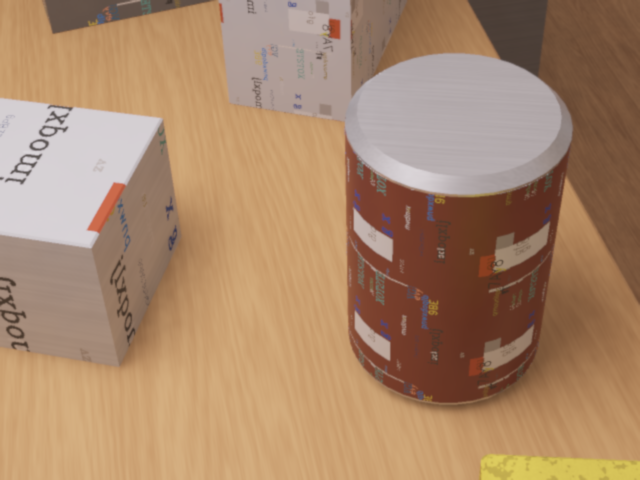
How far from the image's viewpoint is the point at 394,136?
1.149ft

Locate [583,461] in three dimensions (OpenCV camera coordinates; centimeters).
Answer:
(8.5, 7.2, 35.7)

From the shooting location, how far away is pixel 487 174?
33.5cm

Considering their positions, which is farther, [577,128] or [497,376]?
[577,128]

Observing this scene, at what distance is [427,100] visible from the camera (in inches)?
14.31

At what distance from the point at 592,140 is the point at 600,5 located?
46.6 centimetres

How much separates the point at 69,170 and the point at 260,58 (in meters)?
0.14

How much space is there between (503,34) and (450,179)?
156.9 centimetres

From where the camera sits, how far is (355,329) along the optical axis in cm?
41.1

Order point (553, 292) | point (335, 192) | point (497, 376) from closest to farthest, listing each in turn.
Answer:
point (497, 376) < point (553, 292) < point (335, 192)

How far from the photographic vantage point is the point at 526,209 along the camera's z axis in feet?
1.14

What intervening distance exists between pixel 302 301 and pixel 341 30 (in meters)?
0.13

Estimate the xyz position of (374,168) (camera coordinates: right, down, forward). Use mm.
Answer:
(17, -22, 345)

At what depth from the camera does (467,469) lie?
15.31 inches

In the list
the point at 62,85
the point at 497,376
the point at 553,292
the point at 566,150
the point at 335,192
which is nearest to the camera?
the point at 566,150

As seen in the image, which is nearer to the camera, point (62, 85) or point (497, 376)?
point (497, 376)

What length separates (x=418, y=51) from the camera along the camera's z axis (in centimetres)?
57.9

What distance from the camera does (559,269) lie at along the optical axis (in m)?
0.46

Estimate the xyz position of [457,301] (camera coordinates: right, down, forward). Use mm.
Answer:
(46, 20, 367)

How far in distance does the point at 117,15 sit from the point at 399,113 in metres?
0.29

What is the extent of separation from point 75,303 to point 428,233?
0.457 ft

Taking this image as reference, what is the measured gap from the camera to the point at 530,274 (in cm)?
37.1
